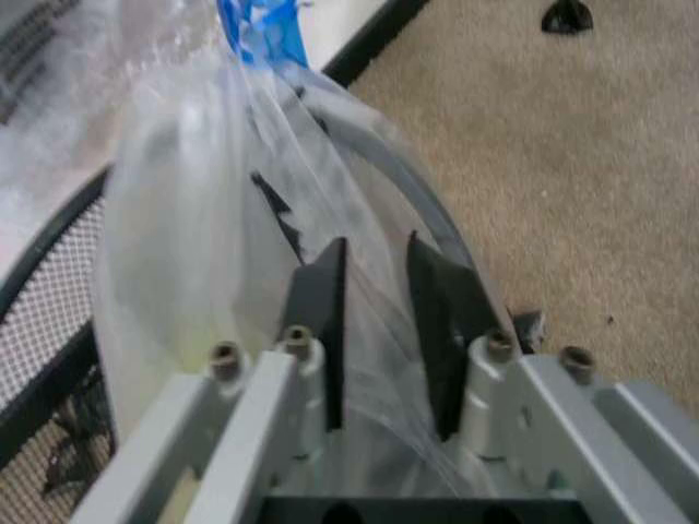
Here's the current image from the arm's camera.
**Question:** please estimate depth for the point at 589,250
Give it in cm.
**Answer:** 39.2

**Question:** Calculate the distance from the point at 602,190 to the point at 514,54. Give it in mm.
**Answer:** 206

